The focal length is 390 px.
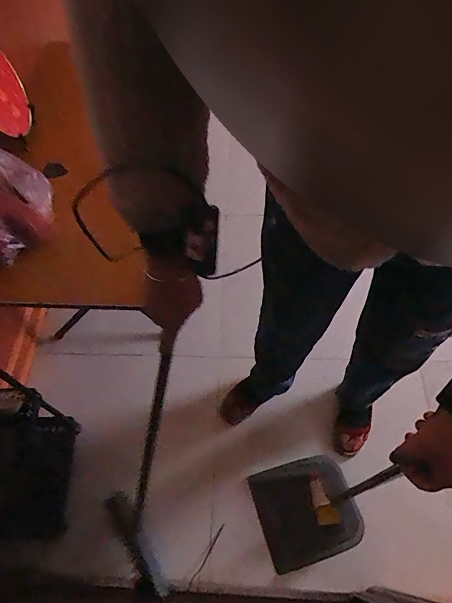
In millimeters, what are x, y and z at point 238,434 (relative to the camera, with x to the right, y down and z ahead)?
(35, 380, 1081)

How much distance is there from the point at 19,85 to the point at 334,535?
1404mm

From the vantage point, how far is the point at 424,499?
36.60 inches

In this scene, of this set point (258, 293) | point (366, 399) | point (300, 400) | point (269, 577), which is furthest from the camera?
point (258, 293)

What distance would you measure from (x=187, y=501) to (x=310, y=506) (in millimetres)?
314

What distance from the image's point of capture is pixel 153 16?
1.043 ft

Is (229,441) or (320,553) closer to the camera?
(320,553)

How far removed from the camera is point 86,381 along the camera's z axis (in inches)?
45.40

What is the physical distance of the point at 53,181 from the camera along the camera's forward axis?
94.0cm

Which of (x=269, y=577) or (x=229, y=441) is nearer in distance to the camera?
(x=269, y=577)

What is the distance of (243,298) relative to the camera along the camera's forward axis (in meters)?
1.278

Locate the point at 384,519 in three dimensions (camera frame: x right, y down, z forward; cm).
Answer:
(38.1, 52.4, 90.8)

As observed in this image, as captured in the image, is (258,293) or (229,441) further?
(258,293)

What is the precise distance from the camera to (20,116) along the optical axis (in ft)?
3.434

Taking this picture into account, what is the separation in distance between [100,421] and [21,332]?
35.2cm

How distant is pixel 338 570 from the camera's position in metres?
0.856

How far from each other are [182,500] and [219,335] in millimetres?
504

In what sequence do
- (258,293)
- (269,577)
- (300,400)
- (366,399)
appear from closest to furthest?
(269,577), (366,399), (300,400), (258,293)

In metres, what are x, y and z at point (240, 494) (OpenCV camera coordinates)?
(0.038, 0.515, 0.999)

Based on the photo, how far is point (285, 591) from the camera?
85.1cm

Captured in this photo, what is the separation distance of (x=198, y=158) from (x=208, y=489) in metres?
0.877

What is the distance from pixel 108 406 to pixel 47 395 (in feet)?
0.589

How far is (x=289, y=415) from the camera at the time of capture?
111.1 centimetres
